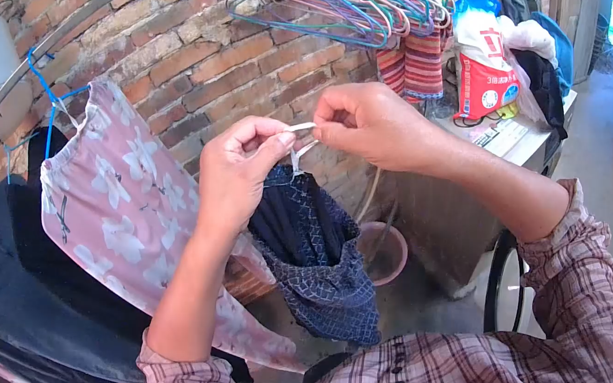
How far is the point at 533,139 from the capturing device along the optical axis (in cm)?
64.1

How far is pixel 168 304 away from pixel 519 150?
86.7 centimetres

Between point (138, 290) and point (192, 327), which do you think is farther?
point (138, 290)

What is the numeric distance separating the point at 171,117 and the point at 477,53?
89.5 cm

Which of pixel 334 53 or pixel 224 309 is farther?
pixel 334 53

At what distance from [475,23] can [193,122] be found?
2.910 feet

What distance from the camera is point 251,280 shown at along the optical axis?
4.503ft

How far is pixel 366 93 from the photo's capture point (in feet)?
0.72

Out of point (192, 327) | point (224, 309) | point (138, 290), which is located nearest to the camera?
point (192, 327)

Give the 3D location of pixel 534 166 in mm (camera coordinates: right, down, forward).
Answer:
(675, -55, 650)

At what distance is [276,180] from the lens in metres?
0.28

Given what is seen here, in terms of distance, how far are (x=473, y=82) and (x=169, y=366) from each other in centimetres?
93.6

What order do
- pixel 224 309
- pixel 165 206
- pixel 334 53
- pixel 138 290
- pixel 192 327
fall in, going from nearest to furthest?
1. pixel 192 327
2. pixel 138 290
3. pixel 165 206
4. pixel 224 309
5. pixel 334 53

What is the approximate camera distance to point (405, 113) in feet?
0.69

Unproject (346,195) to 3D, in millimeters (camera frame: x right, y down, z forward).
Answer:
(192, 19, 1363)

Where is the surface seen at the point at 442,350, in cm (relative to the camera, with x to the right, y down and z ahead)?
(14.9, 18.9, 26.4)

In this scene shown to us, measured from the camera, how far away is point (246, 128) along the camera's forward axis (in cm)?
25.1

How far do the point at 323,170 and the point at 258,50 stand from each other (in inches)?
22.90

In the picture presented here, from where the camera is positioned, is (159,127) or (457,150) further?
(159,127)

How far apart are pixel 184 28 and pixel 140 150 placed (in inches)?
13.23

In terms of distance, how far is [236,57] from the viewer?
2.369 feet

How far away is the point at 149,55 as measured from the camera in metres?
0.60

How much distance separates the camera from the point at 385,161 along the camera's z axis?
0.22 m
